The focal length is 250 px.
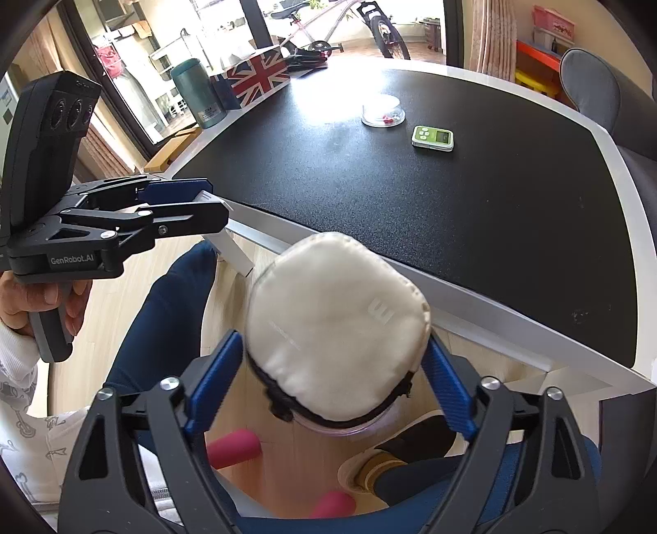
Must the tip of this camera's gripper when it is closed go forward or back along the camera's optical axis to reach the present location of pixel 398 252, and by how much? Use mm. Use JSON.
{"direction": "forward", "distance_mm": 57}

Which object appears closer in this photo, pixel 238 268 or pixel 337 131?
pixel 337 131

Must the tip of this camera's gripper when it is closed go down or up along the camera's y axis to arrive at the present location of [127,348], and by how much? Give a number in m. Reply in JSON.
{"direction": "down", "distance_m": 0.088}

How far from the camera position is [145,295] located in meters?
0.872

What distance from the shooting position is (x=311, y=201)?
23.4 cm

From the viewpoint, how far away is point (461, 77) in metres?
0.344

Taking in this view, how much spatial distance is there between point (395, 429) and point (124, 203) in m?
0.613

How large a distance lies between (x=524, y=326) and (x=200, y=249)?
2.256 ft

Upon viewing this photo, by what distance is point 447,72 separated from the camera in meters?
0.366

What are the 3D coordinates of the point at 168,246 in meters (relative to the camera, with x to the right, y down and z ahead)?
(-0.720, -0.089, 0.978)

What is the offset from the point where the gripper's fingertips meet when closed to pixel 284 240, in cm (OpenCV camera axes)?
(-4.6, -6.3, 12.7)

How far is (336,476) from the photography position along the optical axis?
1.427 ft

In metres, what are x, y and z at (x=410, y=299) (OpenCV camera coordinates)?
(0.035, 0.014, 0.102)

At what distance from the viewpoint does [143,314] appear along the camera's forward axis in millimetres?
339

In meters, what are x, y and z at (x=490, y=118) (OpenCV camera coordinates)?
(0.231, -0.210, 0.258)

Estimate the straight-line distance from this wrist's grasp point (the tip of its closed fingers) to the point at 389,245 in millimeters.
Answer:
93

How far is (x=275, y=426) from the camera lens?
525mm

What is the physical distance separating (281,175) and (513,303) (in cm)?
25.5

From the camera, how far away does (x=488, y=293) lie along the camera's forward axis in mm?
154

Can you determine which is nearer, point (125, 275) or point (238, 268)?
point (238, 268)

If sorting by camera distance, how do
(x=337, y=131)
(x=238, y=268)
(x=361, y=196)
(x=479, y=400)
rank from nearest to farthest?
(x=479, y=400) < (x=361, y=196) < (x=337, y=131) < (x=238, y=268)

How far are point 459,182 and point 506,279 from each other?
10.5 cm

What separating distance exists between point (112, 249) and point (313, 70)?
61.6 cm

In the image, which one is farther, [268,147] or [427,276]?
[268,147]

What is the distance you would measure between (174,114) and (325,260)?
3.030m

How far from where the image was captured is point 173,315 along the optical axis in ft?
1.220

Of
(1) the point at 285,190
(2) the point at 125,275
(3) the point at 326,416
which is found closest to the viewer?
(3) the point at 326,416
